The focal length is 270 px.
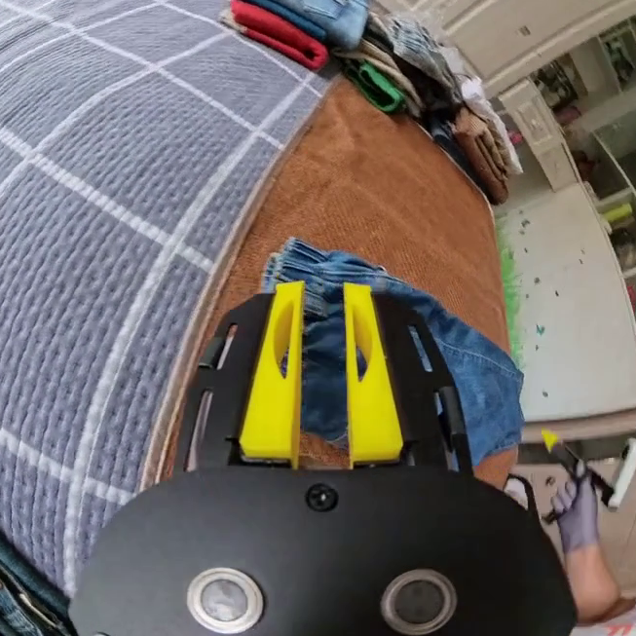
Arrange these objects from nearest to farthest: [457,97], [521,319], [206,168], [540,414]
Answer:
[206,168]
[457,97]
[540,414]
[521,319]

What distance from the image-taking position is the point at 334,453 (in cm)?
29.7

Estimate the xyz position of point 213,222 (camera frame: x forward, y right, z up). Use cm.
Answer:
(29.6, -12.4, 11.0)

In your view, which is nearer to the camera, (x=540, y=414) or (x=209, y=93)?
(x=209, y=93)

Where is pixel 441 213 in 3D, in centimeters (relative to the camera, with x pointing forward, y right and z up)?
(65.7, 33.5, 27.6)

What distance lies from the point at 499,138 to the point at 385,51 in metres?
0.540

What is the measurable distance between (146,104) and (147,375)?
351 millimetres

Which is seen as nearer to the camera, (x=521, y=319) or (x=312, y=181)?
(x=312, y=181)

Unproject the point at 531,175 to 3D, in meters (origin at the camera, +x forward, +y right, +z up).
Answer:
(1.940, 2.106, 1.333)

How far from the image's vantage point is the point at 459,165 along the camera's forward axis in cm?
83.4

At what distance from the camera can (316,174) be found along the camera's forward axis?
41.3 centimetres

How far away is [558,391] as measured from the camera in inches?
54.65

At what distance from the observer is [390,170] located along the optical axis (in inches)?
21.94

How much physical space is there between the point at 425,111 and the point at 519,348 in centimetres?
179.9

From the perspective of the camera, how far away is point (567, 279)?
1.520m

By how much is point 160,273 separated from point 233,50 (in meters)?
0.504

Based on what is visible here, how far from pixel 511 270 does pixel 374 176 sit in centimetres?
211.9

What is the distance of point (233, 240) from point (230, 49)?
0.454m

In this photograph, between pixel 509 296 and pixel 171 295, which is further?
pixel 509 296

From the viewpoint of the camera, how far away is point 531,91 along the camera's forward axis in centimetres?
96.7

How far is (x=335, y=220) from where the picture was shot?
16.43 inches

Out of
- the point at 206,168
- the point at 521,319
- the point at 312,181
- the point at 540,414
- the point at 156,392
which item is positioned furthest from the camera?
the point at 521,319

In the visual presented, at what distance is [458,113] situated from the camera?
724mm
